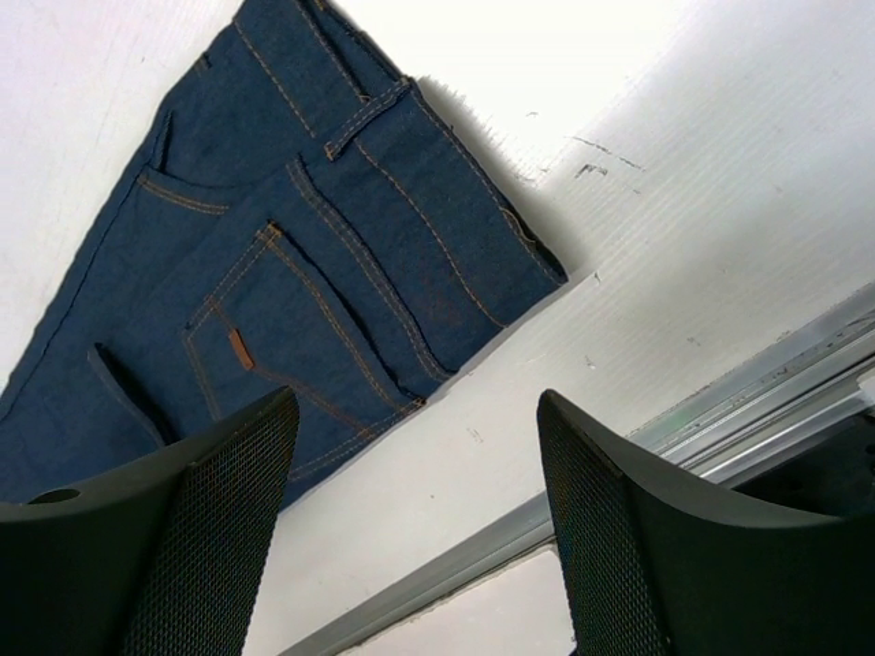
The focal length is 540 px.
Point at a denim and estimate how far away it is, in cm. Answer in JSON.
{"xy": [298, 233], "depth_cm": 32.3}
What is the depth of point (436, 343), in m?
0.31
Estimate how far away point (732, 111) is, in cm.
23.2
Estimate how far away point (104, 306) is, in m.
0.42
